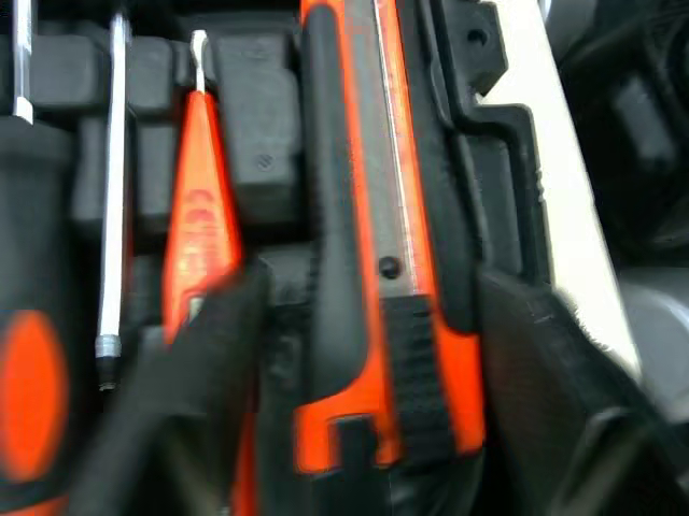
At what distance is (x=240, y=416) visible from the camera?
0.270 ft

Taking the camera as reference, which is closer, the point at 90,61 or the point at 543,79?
the point at 90,61

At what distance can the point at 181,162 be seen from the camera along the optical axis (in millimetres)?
103

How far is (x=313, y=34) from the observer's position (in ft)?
0.35

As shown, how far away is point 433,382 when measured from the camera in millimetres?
86

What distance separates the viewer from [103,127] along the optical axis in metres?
0.10

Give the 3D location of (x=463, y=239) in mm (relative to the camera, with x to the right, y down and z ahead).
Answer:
(28, -4, 100)

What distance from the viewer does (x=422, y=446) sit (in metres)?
0.08

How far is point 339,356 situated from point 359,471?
0.074 ft

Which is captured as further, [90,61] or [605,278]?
[605,278]

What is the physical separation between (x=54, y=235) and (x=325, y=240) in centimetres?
6.0

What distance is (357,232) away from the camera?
3.76 inches

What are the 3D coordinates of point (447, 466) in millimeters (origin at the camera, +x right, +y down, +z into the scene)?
(20, 41, 83)

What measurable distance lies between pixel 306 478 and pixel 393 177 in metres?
0.07

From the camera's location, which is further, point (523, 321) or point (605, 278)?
point (605, 278)

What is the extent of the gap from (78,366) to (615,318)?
0.470 ft

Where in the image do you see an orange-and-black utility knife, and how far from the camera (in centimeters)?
[392,216], 9.7 centimeters

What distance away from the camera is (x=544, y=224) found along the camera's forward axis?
98 mm
